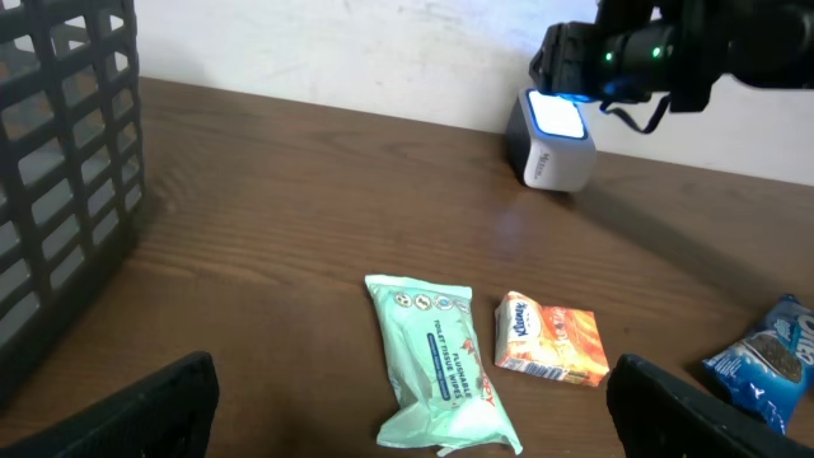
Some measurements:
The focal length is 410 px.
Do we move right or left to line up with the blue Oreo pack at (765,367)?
The side of the gripper that the blue Oreo pack at (765,367) is on is the right.
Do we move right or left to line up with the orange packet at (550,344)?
The side of the gripper that the orange packet at (550,344) is on is the right.
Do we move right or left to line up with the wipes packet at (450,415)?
The side of the gripper that the wipes packet at (450,415) is on is the right.
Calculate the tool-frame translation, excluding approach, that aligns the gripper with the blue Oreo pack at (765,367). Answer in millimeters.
The sideways and vertical offset from the gripper's axis to the blue Oreo pack at (765,367) is 267 mm right and 155 mm down.
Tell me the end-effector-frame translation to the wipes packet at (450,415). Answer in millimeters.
Using the gripper's own axes, the move from the fingertips to the wipes packet at (450,415) is 24 mm right, 124 mm down and 92 mm forward.
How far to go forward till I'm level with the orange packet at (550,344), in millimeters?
Looking down the gripper's axis, the fingertips are behind the orange packet at (550,344) by 152 mm.
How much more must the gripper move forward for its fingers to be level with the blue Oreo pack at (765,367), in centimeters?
The axial distance from the jaws to the blue Oreo pack at (765,367) is 16.0 cm.
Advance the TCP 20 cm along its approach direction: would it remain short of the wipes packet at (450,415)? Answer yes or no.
no
